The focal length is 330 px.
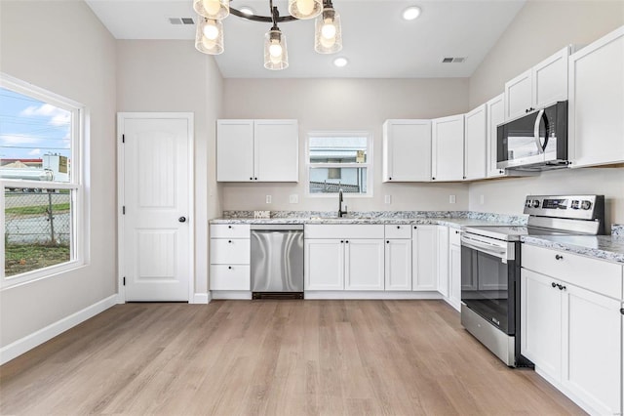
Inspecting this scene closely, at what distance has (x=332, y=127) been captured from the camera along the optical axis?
4512mm

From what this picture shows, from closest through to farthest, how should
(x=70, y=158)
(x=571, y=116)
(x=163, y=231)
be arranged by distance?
(x=571, y=116), (x=70, y=158), (x=163, y=231)

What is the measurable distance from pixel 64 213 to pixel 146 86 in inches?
65.3

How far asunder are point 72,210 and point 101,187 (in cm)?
39

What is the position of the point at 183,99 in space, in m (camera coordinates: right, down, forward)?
(-1.49, -1.26, 3.80)

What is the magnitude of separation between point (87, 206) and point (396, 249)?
11.0 feet

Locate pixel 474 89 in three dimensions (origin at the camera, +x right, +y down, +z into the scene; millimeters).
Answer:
(2146, -1566, 4332)

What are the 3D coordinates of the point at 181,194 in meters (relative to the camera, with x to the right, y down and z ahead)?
(-1.51, -0.15, 3.80)

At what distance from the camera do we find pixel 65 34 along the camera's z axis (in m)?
3.00

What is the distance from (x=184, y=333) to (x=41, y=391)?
1042 millimetres

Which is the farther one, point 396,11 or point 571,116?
point 396,11

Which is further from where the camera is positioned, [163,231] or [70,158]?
[163,231]

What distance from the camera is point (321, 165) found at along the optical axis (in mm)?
4512

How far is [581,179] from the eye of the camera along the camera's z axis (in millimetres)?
2588

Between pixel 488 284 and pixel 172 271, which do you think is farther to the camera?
pixel 172 271

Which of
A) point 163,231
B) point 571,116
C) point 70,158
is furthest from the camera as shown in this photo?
point 163,231

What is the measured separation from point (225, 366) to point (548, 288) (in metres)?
2.19

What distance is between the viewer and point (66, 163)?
316 cm

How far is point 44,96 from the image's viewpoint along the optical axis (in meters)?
2.84

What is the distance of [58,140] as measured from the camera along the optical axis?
307 centimetres

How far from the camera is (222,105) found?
4438 mm

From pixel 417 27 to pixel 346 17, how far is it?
0.81m

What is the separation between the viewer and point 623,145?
188 centimetres
